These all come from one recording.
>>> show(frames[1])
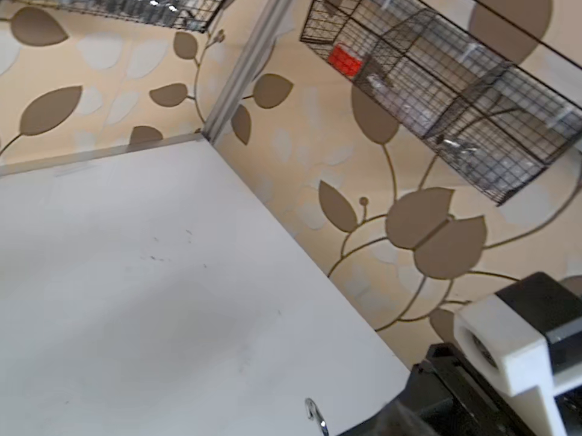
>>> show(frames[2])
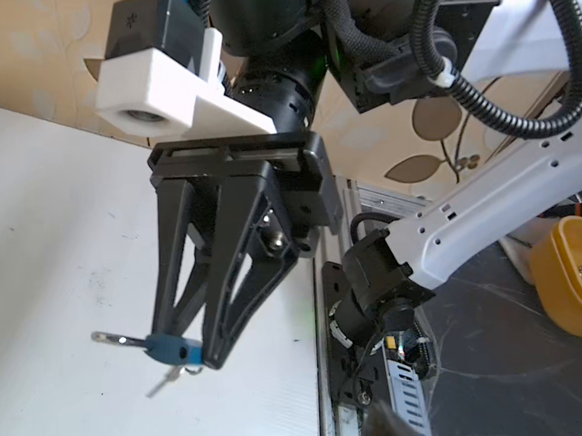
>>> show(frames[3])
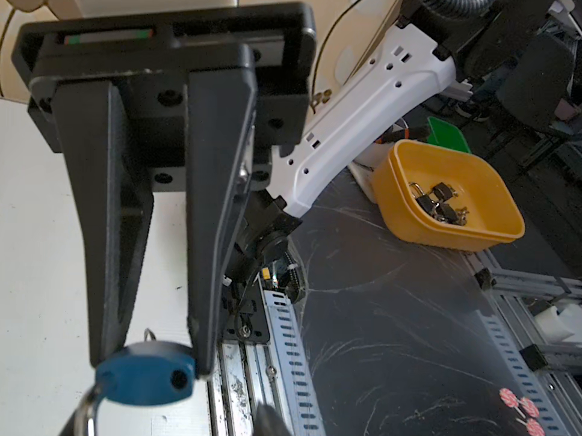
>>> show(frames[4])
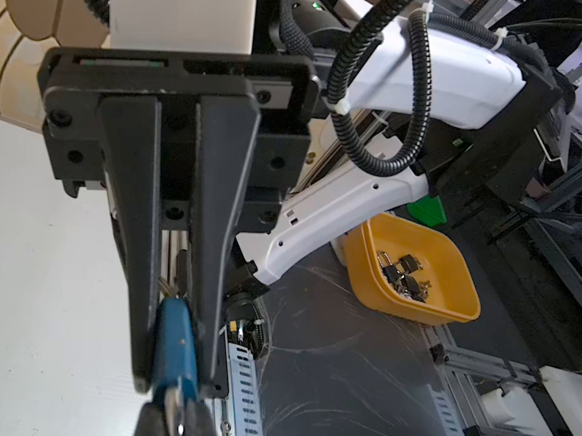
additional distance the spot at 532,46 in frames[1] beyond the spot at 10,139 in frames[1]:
13.2 cm.
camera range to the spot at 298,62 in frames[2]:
25.0 cm.
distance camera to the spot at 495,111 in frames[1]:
68.7 cm.
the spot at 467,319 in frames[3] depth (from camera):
72.0 cm.
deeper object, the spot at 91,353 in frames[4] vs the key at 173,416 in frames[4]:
The spot at 91,353 in frames[4].
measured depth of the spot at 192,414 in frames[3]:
41.2 cm.
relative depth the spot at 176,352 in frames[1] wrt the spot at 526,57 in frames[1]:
-14.0 cm.
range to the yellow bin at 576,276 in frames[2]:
69.0 cm.
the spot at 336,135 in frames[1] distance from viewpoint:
84.2 cm.
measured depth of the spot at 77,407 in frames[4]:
39.4 cm.
